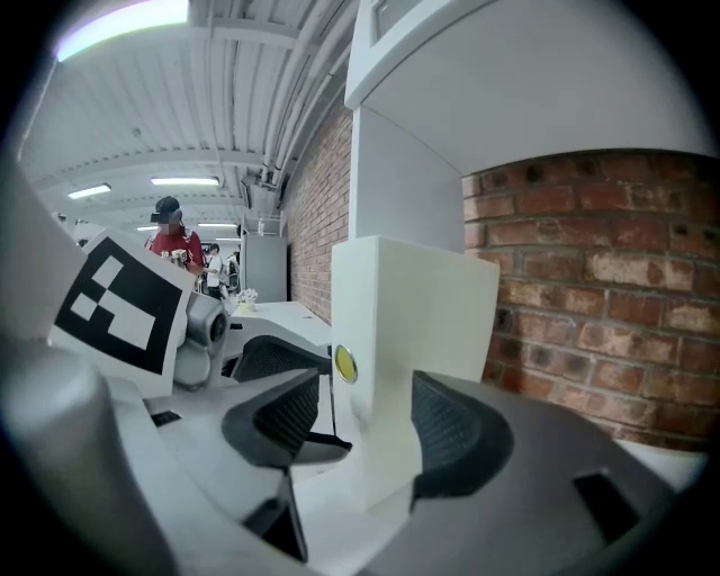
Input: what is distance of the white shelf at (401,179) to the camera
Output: 7.2in
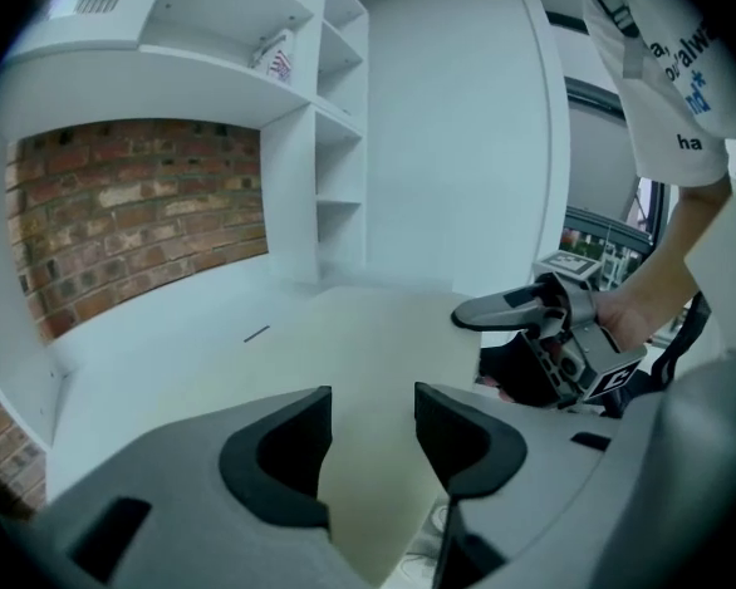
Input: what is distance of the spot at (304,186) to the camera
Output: 17.8in
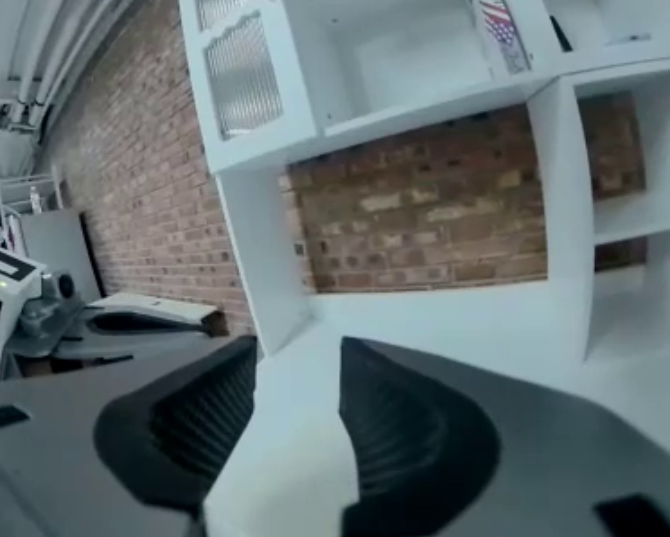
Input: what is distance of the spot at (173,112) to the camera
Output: 37.2in
